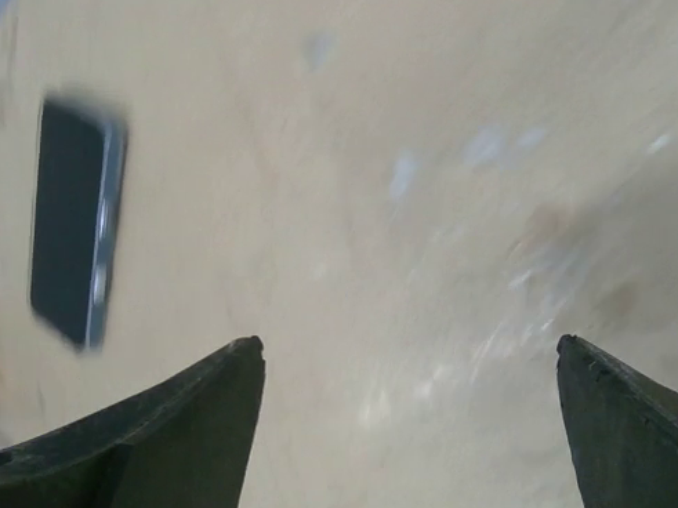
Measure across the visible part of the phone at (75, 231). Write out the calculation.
True span ≈ 14.8 cm
Opposite edges: (69, 341), (84, 102)
Span in pixels = √((84 - 69)² + (341 - 102)²) = 239 px
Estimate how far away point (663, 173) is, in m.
0.189
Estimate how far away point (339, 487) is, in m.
0.279
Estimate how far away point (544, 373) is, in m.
0.218
